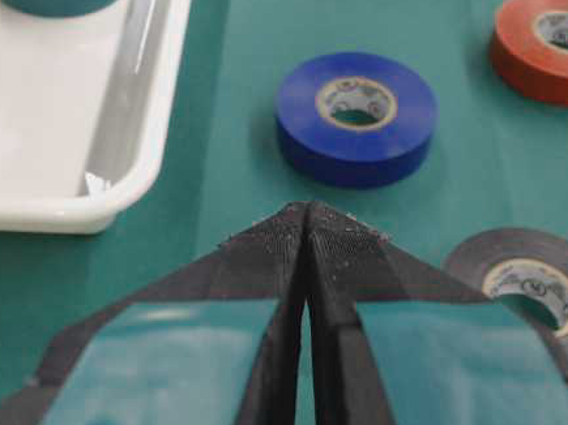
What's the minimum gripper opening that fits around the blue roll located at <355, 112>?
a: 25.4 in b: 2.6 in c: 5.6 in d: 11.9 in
b
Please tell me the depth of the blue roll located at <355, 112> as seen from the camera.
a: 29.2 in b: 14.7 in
b
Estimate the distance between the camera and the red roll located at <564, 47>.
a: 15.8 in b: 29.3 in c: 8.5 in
a
